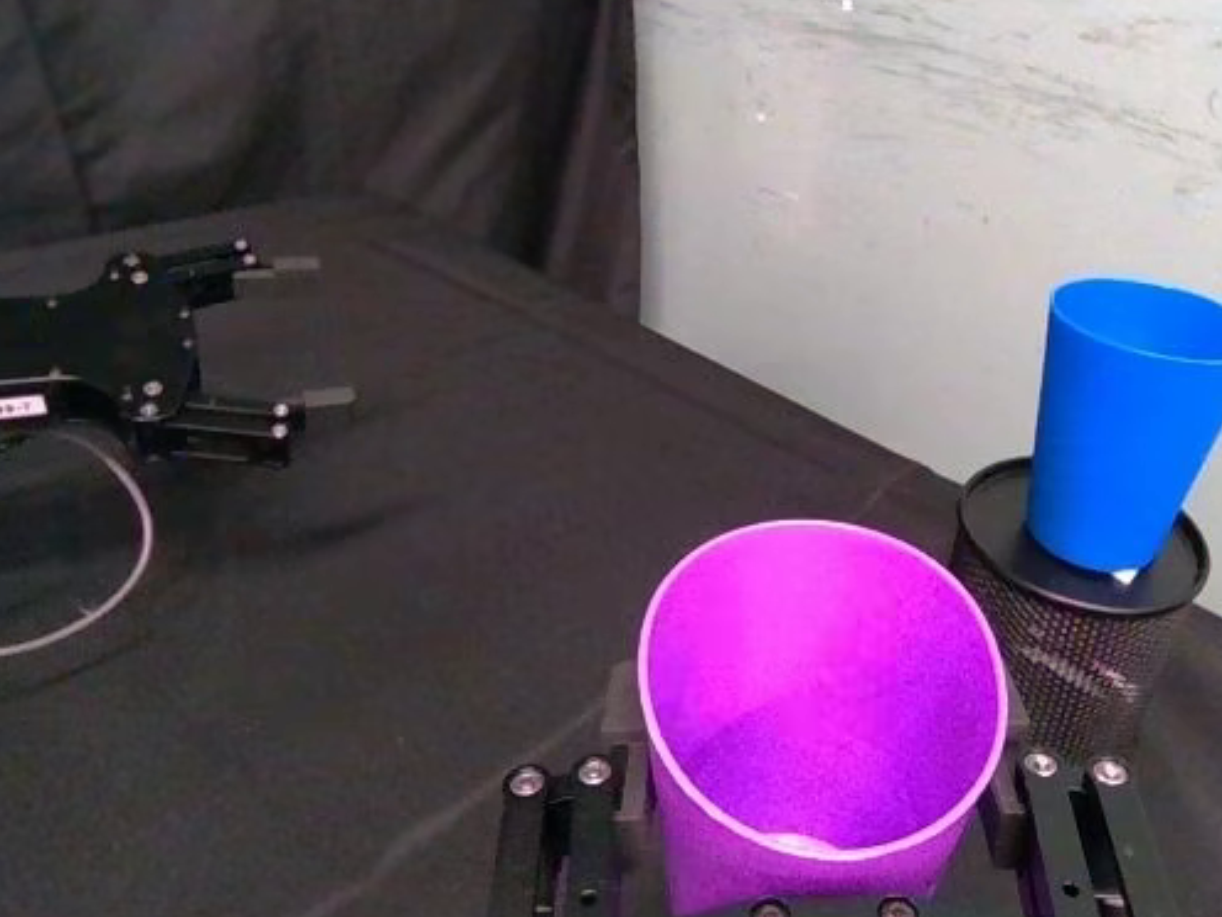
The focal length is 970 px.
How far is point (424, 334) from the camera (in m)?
0.63
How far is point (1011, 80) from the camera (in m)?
0.71
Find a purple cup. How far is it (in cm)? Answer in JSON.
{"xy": [824, 688], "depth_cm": 17.6}
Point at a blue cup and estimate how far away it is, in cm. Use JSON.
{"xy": [1146, 358], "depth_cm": 27.1}
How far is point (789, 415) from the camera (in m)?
0.57
